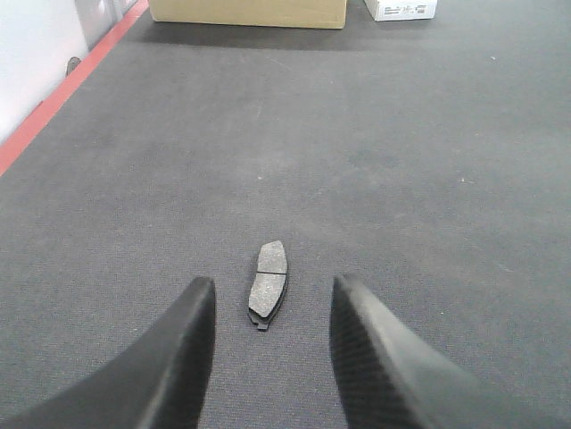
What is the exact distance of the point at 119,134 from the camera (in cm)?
70.5

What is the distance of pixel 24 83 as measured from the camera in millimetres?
768

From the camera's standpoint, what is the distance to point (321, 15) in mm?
1010

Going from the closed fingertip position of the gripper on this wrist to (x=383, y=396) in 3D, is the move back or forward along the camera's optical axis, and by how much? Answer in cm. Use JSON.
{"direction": "back", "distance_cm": 4.0}

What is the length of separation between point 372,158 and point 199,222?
27.2cm

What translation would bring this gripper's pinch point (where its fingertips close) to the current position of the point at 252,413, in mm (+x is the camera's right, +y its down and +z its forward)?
(-20, 156, 260)

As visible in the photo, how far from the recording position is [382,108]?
2.489ft

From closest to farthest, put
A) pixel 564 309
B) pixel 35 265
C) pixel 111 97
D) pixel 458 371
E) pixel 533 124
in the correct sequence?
pixel 458 371, pixel 564 309, pixel 35 265, pixel 533 124, pixel 111 97

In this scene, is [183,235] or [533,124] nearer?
[183,235]

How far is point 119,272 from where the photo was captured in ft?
1.625

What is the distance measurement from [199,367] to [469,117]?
2.446 feet

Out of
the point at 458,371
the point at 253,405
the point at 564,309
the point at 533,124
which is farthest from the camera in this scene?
the point at 533,124

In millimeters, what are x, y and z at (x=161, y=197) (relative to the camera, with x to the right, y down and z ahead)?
(-151, 2, 590)

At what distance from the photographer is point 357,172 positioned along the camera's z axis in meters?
0.626

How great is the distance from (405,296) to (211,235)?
232 millimetres

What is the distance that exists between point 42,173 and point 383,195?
0.477m

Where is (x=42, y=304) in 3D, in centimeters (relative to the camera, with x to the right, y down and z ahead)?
(-24.3, 11.4, 46.5)

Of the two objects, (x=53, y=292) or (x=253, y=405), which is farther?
(x=53, y=292)

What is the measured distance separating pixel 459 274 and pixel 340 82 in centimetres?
46.6

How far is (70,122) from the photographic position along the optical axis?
0.734 m

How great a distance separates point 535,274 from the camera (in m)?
0.482

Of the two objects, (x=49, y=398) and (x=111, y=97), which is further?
(x=111, y=97)

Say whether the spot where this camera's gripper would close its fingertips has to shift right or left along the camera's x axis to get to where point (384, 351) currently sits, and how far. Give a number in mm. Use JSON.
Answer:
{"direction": "right", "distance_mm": 20}

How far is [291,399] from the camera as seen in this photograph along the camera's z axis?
38.8cm

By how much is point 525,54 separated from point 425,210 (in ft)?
1.422

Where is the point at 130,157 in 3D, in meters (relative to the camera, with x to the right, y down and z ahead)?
(-0.214, -0.056, 0.657)

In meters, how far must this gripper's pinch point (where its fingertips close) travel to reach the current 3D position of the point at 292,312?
0.345
